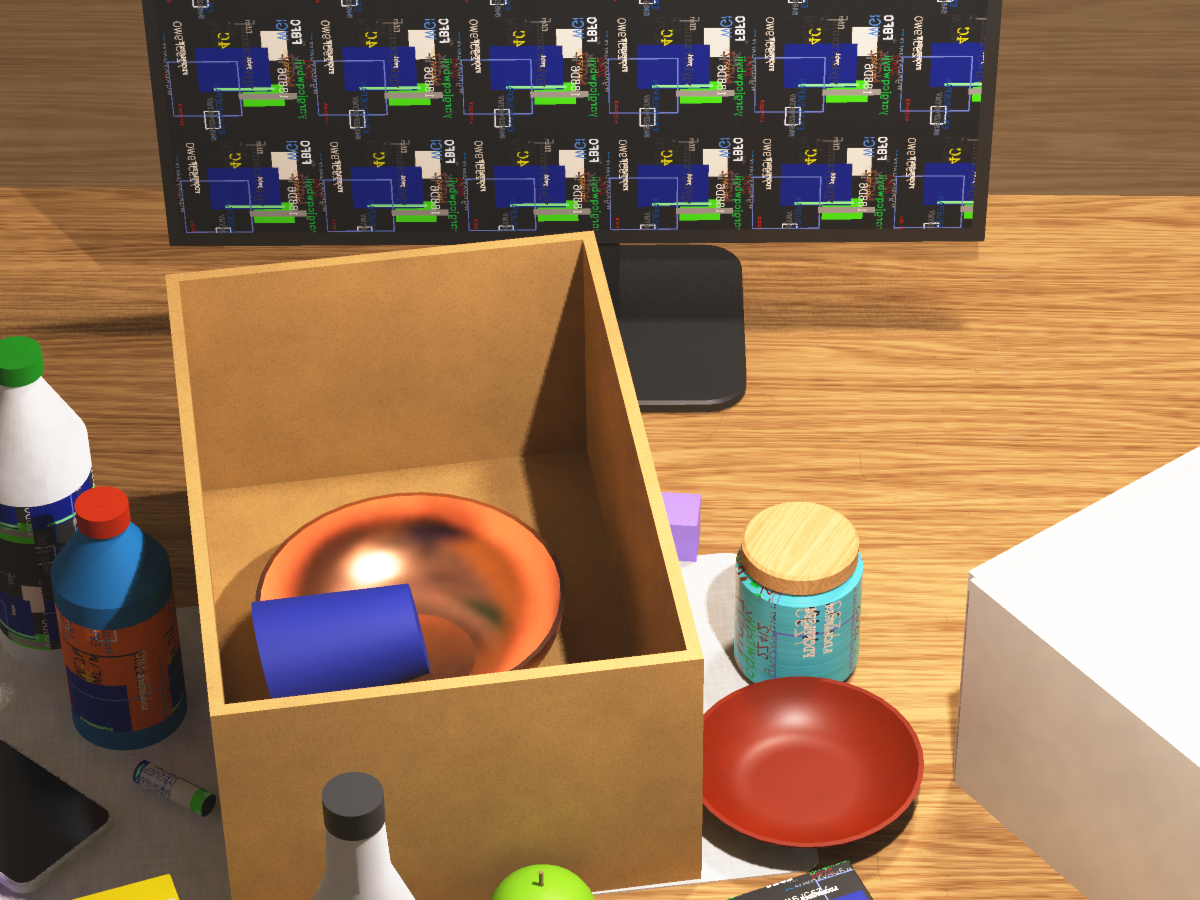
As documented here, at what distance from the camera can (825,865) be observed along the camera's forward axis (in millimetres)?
1973

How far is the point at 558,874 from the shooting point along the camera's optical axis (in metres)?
1.90

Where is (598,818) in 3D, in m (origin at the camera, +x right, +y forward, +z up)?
(-0.001, 1.920, -0.201)

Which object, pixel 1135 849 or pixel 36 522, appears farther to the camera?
pixel 36 522

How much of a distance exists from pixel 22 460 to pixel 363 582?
23.7 centimetres

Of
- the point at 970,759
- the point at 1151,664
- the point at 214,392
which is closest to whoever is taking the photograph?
the point at 1151,664

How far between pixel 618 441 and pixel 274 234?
339 mm

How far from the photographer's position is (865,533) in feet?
7.17

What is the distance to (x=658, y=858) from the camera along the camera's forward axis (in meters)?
1.95

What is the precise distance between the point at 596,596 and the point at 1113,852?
38.3cm

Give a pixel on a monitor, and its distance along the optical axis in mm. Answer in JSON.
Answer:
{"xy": [582, 139], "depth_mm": 2232}

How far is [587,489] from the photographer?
221.2 centimetres

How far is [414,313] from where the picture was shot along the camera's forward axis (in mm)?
2150

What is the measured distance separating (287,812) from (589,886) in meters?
0.18

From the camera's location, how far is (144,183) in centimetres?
378.6

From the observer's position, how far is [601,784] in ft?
6.25

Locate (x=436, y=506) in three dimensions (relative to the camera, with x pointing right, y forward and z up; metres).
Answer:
(-0.099, 2.131, -0.034)

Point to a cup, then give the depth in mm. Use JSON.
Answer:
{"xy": [339, 640], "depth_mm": 1945}
